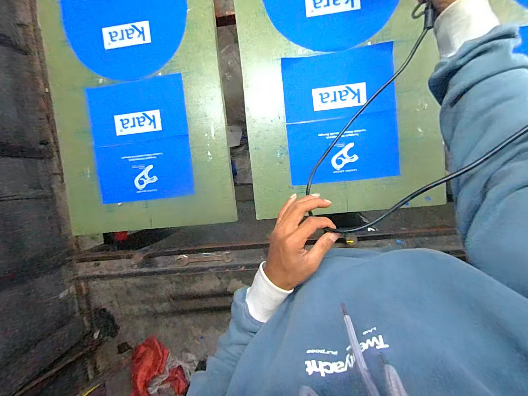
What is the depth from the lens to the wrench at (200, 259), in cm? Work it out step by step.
Edges: (175, 260), (232, 256)
True size across the view ≈ 14.8 cm
Apparent size = √((232 − 175)² + (260 − 256)²) = 57 px
Focal length ≈ 240 px
Distance from the camera = focal length × true size ÷ apparent size = 240 × 14.8 ÷ 57 = 62.3 cm
